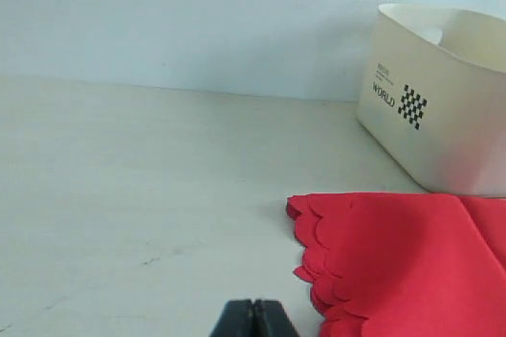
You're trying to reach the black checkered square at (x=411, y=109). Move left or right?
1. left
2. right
2.
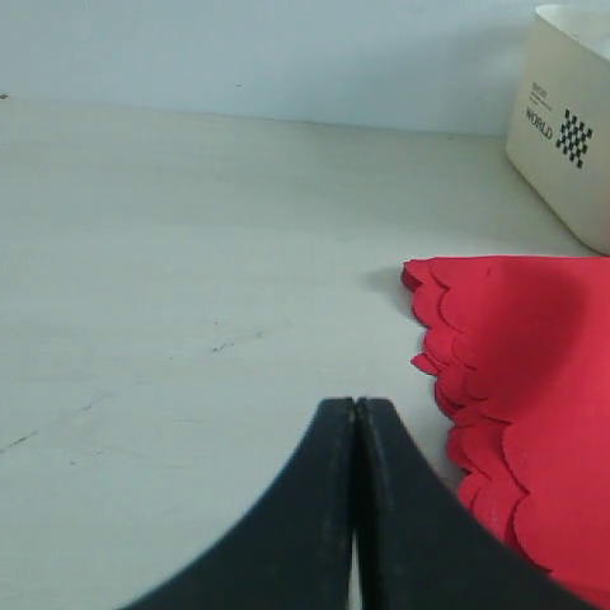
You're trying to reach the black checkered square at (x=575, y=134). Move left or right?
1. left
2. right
2.
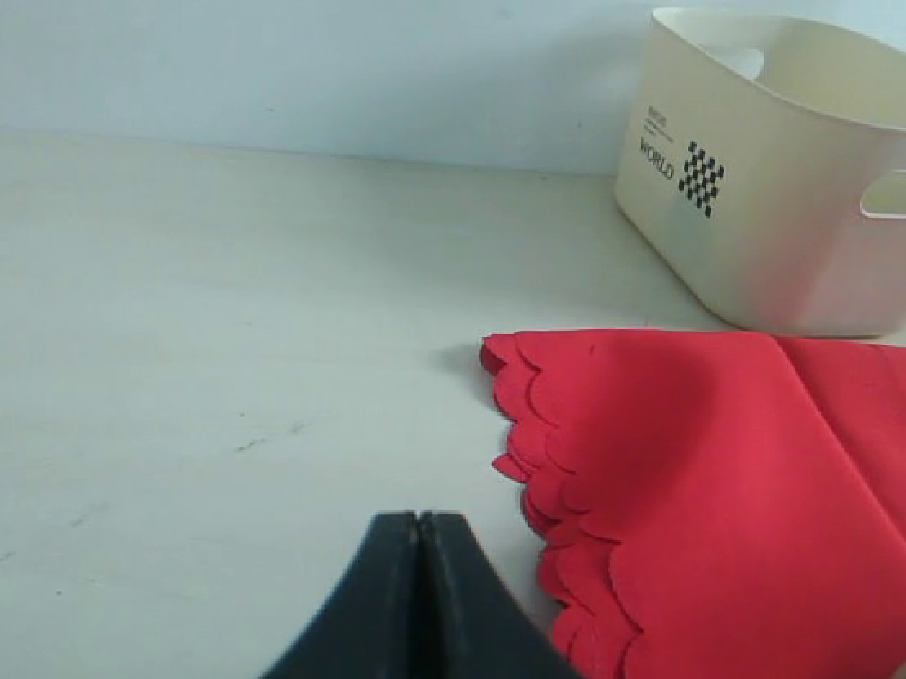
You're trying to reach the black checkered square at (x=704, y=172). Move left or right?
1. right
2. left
1.
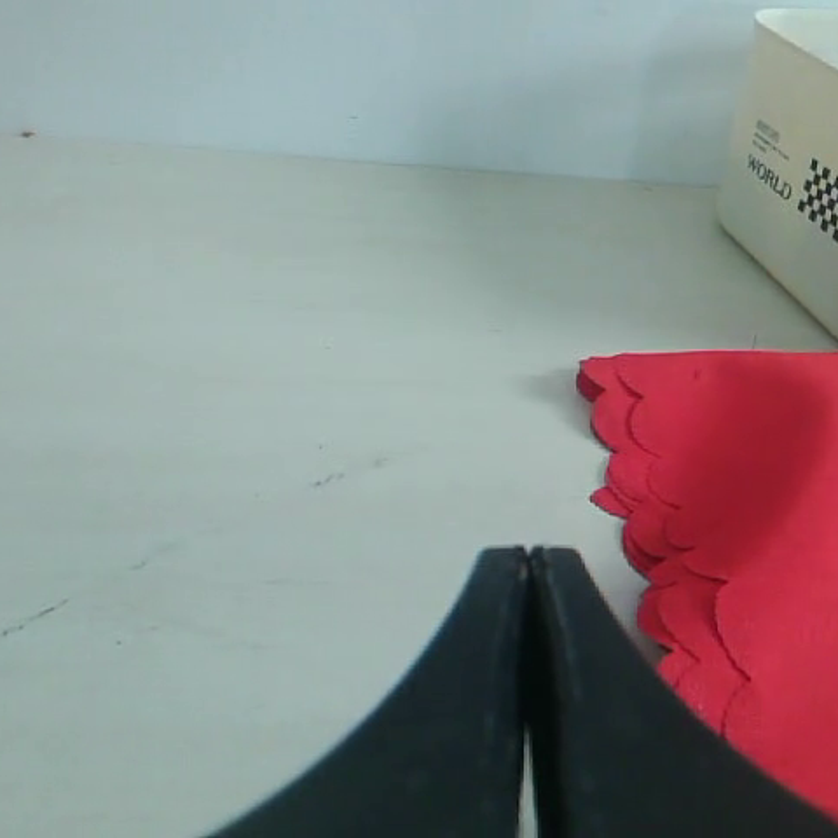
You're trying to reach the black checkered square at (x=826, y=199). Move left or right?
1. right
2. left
1.
